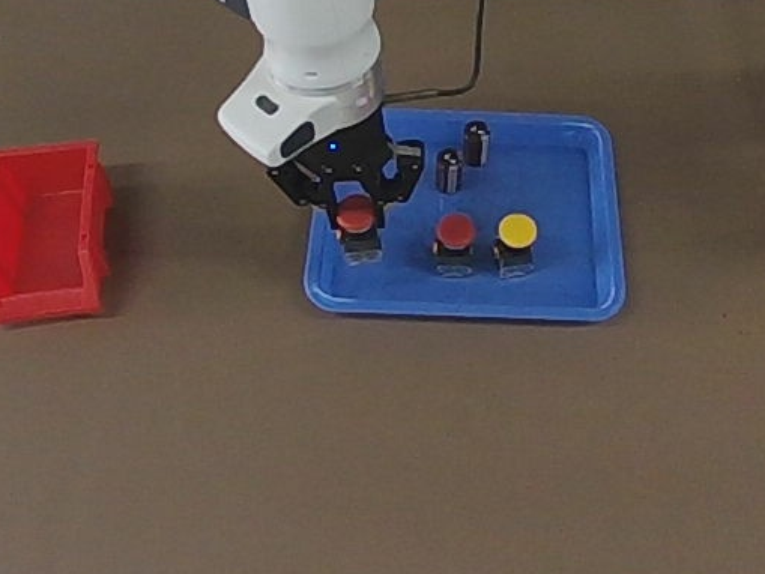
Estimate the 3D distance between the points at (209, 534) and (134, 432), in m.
0.126
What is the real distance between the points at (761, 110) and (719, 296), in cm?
27.1
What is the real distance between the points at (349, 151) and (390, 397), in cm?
29.5
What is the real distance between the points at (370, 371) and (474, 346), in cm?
10.9
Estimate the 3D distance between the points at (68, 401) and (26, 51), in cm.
48.5
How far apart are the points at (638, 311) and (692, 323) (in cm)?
5.7
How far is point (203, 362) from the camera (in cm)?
92.8
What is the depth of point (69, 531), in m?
0.833
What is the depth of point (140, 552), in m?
0.825
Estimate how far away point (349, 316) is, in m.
0.962
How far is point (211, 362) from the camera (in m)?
0.928
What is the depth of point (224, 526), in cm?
83.8
